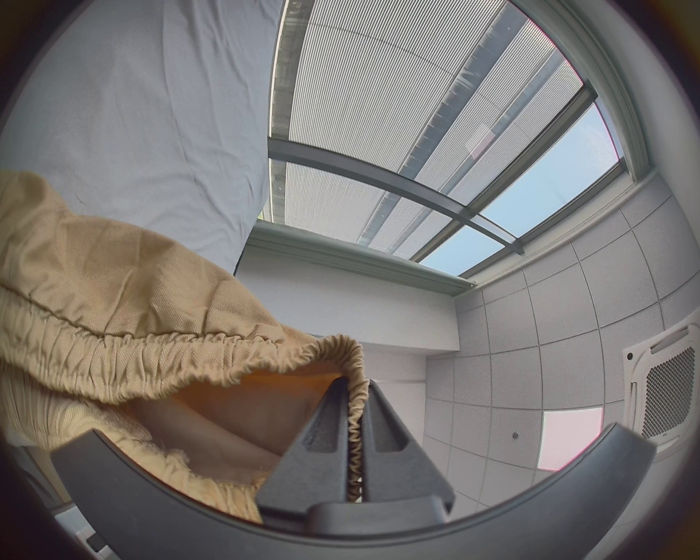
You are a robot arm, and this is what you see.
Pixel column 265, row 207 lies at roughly 1.53m from the camera.
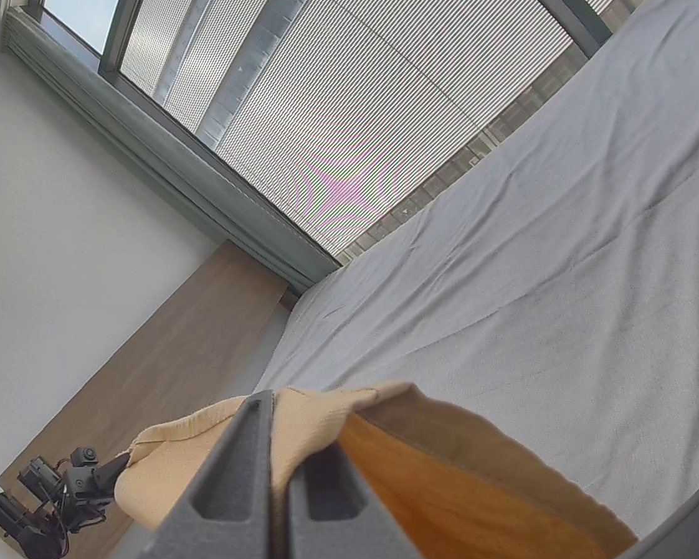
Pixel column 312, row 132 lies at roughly 1.25m from the camera.
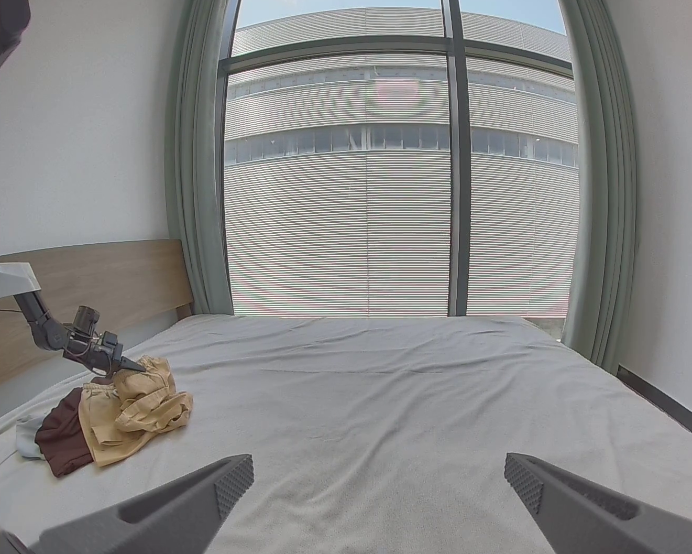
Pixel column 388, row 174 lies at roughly 1.54m from the camera.
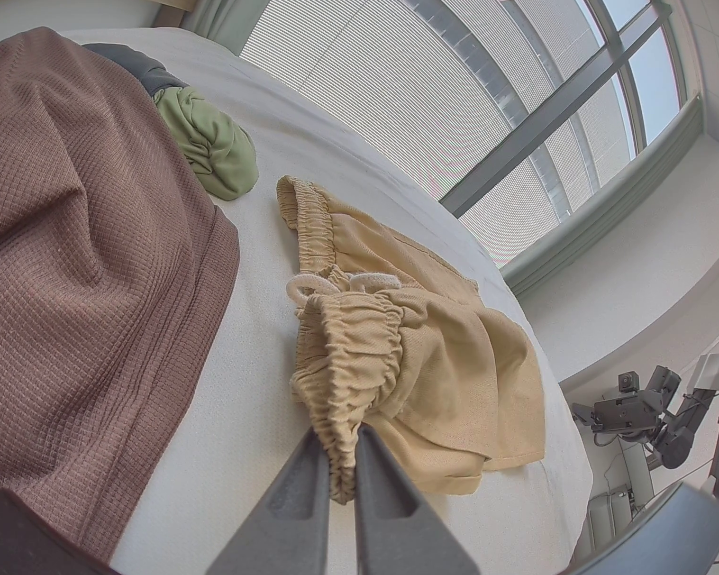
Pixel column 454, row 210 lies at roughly 1.40m from the camera.
